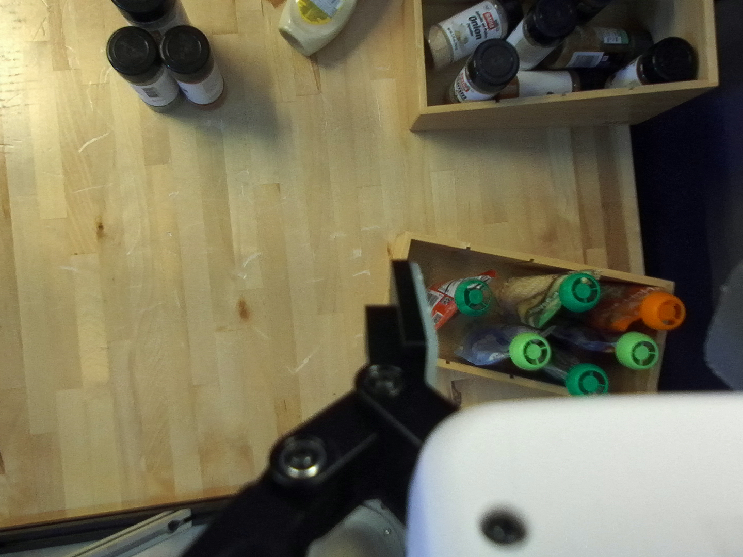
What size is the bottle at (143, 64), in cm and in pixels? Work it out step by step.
Real size ≈ 9.0 cm
Endpoints: (114, 32), (176, 100)
Size in pixels = √((176 - 114)² + (100 - 32)²) = 92 px
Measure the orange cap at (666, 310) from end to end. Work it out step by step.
Real size ≈ 3.6 cm
Endpoints: (640, 310), (685, 310)
Size in pixels = 685 - 640 = 45 px
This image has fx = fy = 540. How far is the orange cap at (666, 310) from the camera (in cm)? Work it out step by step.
Depth = focal length · real size / size in pixels = 540 · 3.6 / 45 = 43.2 cm
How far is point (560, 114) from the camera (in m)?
0.577
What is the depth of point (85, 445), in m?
0.573
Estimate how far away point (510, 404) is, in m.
0.095
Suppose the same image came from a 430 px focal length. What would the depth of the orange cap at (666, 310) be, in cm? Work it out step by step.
Depth = focal length · real size / size in pixels = 430 · 3.6 / 45 = 34.4 cm
